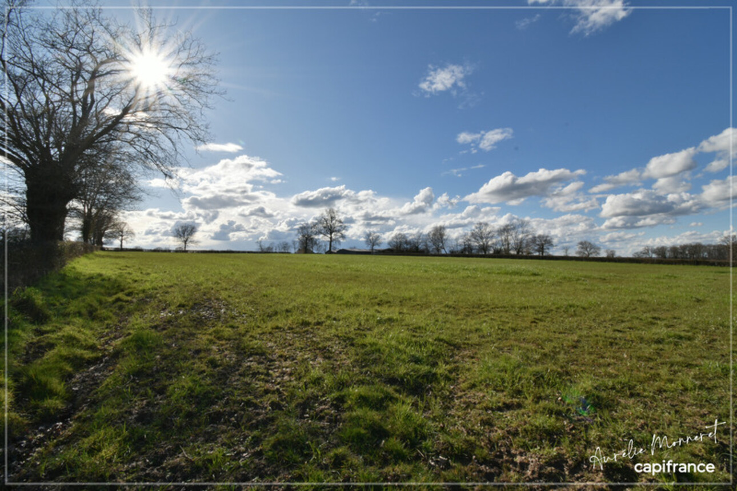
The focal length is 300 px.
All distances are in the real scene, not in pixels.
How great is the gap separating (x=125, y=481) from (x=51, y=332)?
6.89 m

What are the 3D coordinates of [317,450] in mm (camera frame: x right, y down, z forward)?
(-668, 2711, 3947)

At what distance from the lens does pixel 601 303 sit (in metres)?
13.3

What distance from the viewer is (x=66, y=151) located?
16234 millimetres

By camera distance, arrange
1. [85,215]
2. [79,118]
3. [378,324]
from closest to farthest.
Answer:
[378,324], [79,118], [85,215]

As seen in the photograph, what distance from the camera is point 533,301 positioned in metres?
13.5

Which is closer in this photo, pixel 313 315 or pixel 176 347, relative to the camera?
pixel 176 347

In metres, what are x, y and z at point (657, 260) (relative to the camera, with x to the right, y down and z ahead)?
(69.10, 3.68, 71.31)

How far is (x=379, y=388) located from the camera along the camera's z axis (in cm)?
545

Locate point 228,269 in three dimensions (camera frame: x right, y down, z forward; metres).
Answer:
(-11.80, 2.03, 25.22)

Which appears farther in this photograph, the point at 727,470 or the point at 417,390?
the point at 417,390

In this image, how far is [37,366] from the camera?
232 inches

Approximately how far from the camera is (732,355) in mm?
7207

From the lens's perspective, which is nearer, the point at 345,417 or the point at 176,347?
the point at 345,417

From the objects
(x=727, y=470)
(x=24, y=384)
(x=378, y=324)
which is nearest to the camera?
(x=727, y=470)

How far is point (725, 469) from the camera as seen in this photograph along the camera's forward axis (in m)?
3.58

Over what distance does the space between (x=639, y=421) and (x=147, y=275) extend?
22818 mm

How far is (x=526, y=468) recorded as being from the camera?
3.69m

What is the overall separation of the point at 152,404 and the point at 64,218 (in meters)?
20.7

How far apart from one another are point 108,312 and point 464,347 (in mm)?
11508

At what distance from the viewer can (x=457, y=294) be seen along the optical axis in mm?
15125

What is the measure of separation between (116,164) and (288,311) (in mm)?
16188

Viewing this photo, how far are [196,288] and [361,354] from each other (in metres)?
11.5
